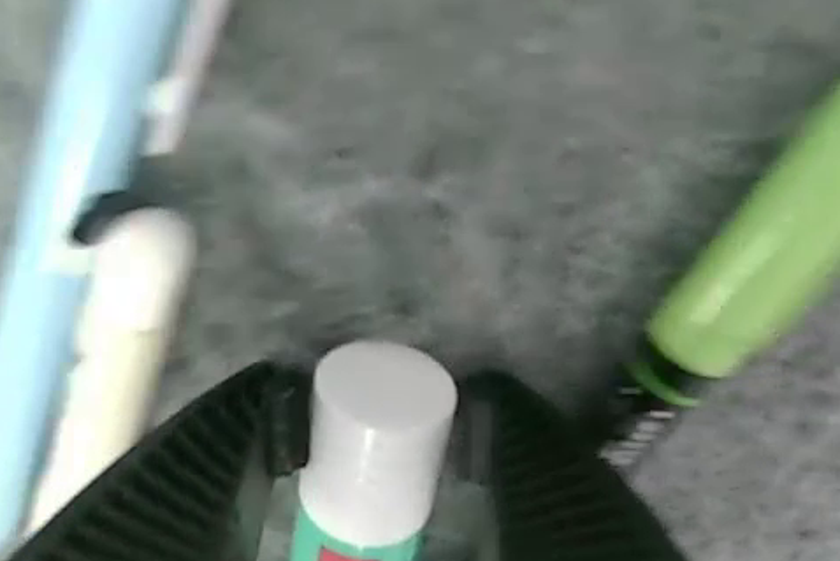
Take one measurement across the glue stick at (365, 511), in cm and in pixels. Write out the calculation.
Actual size ≈ 1.9 cm
Opposite edges: (299, 501), (423, 521)
Apparent size = sqrt((423 - 299)^2 + (521 - 501)^2) = 126 px
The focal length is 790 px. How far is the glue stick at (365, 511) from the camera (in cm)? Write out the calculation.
Depth = focal length * actual size / apparent size = 790 * 1.9 / 126 = 11.9 cm
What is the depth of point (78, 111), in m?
0.099
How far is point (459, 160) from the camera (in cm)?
10.4
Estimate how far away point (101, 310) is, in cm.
11.1
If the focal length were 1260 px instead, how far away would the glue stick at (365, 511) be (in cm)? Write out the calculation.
Depth = focal length * actual size / apparent size = 1260 * 1.9 / 126 = 19.0 cm
